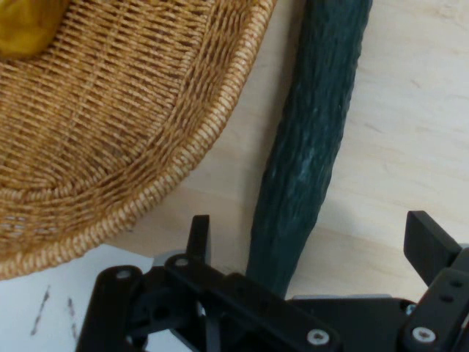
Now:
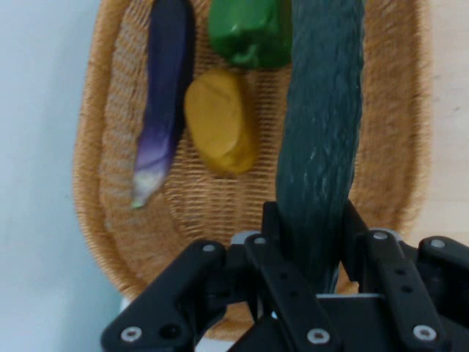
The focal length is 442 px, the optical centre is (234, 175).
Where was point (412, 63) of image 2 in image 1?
out of view
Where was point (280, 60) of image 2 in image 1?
out of view
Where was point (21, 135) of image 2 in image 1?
out of view
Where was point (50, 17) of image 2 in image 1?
out of view
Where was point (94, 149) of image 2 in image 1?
out of view
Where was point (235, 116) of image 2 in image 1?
out of view
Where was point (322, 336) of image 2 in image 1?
on the gripper
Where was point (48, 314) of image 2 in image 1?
out of view
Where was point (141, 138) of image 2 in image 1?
out of view
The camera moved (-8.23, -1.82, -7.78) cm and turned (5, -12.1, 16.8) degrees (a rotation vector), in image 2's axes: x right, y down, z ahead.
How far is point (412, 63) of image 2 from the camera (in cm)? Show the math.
Match in image 1: out of view, so can't triangulate
Depth by eye ≈ 30.0 cm
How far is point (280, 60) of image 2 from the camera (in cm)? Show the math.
Match in image 1: out of view, so can't triangulate
Depth by eye ≈ 37.2 cm
